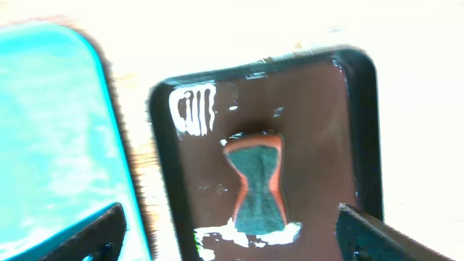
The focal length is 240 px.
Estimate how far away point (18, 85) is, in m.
0.24
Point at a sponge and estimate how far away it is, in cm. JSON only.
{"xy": [254, 151], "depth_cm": 20.7}
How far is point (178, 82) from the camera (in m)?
0.22
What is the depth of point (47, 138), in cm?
24.9
